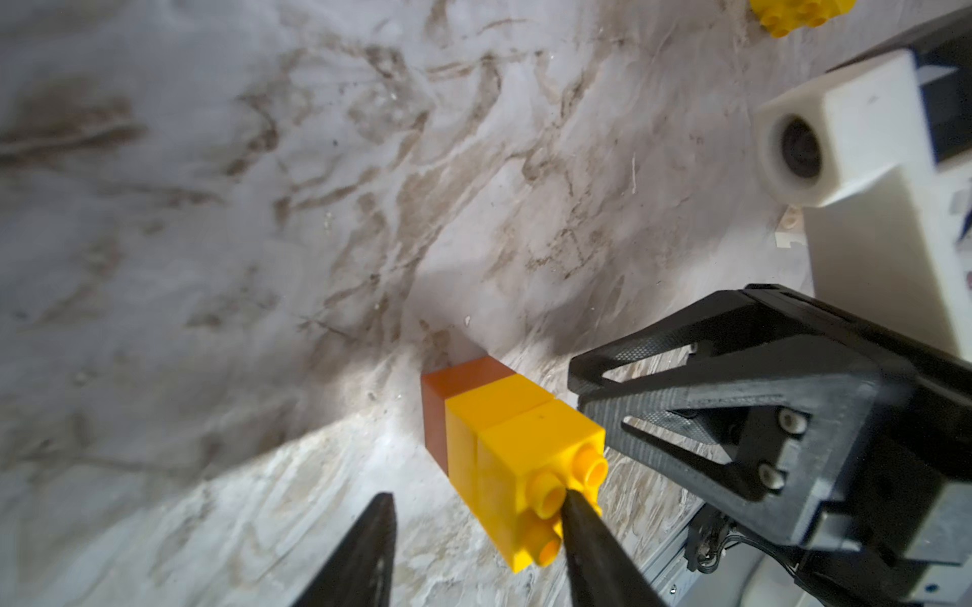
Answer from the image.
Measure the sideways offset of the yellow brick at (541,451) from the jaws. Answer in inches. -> Right by 0.6 inches
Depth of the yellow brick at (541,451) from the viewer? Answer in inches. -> 3.6 inches
